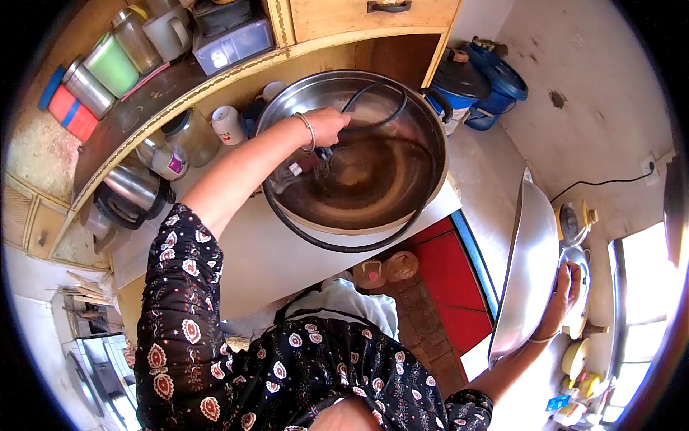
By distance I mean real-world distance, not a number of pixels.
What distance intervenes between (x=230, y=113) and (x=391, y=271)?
3.279ft

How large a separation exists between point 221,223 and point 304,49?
25.9cm

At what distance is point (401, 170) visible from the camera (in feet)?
1.44

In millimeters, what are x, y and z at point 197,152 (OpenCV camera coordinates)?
(-442, -185, 543)

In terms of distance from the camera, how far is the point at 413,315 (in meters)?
1.32

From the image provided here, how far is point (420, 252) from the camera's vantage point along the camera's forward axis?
4.087 feet

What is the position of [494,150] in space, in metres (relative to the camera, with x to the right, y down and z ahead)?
(0.683, -0.290, 0.808)

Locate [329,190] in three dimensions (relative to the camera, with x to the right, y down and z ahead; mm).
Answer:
(-29, -48, 443)

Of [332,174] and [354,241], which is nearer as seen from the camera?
[354,241]

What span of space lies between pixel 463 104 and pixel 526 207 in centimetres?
52.8

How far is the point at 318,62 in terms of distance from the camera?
0.50 metres

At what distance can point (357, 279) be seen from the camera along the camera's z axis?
109.8 centimetres

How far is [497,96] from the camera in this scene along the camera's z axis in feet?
1.83

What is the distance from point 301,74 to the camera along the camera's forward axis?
1.688 ft

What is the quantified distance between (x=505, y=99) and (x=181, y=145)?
106.0 cm

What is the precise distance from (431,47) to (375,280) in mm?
941

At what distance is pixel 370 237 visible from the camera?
11.21 inches

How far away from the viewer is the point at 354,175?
451mm

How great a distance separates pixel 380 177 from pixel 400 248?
0.90 m
